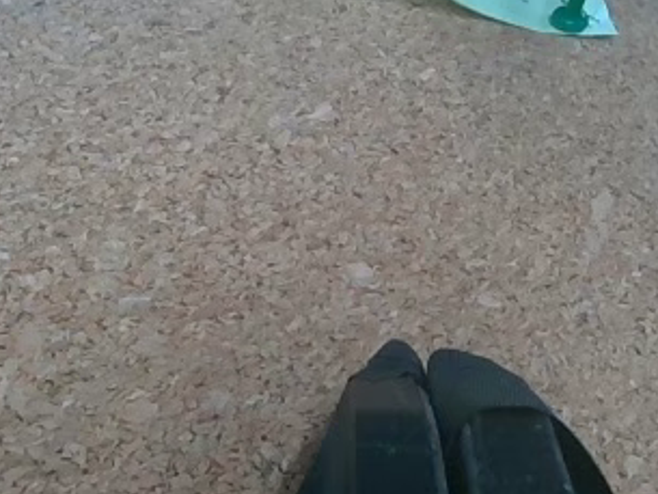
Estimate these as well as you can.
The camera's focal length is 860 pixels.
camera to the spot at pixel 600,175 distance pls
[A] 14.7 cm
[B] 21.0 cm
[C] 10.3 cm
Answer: A
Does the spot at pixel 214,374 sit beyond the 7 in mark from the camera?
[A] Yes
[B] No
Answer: B
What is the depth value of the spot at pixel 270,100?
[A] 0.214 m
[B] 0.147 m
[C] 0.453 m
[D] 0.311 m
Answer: B
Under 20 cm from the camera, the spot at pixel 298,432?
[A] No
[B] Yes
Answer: B
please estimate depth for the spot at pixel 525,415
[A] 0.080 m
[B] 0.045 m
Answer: A
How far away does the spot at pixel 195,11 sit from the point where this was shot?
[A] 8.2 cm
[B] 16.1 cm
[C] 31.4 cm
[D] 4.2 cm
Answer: B
